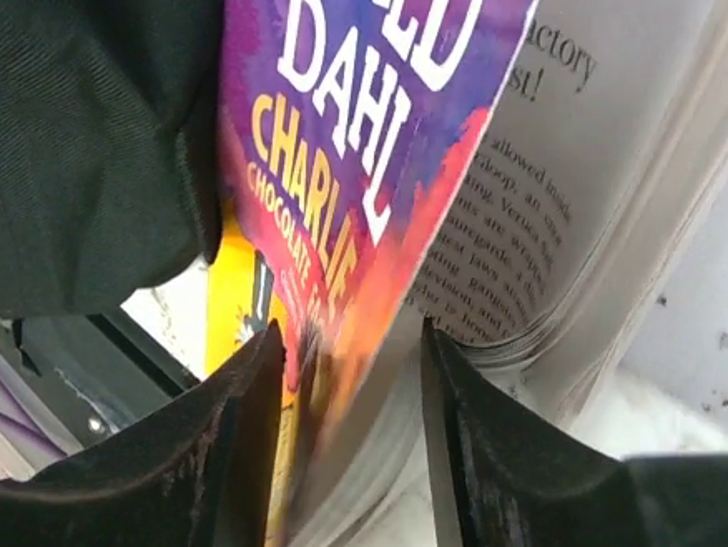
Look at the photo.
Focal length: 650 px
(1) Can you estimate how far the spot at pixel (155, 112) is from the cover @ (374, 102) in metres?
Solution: 0.078
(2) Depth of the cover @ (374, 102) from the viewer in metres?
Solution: 0.113
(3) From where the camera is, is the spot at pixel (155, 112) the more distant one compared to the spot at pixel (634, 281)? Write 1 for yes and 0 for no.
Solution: 1
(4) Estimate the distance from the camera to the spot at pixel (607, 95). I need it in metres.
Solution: 0.123
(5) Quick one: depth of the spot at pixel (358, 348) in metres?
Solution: 0.126
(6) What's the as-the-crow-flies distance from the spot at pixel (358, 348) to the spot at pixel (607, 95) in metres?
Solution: 0.068
